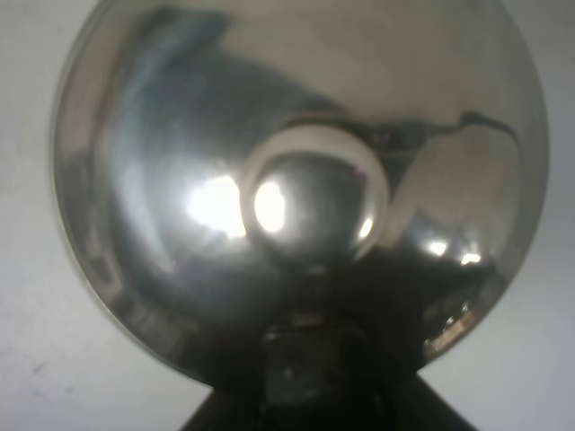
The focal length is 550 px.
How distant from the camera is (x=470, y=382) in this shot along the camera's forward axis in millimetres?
195

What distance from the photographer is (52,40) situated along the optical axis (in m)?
0.17

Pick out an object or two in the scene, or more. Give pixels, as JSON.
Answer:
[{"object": "domed lid", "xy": [181, 135]}]

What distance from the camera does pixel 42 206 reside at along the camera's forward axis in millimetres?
174

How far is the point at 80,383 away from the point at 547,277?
16.3 cm

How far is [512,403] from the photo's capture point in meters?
0.20

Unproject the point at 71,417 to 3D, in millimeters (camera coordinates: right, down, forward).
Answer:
(-72, 66, 183)

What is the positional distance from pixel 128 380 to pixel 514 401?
0.14 metres

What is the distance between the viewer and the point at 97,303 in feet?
0.59

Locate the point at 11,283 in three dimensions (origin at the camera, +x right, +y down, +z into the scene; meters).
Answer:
(-0.089, 0.021, 0.176)

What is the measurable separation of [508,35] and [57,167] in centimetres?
15.0

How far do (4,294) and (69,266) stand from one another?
0.073 feet

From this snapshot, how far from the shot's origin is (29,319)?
17.8 cm

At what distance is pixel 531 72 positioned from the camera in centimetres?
18.3

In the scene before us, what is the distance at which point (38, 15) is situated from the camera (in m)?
0.17
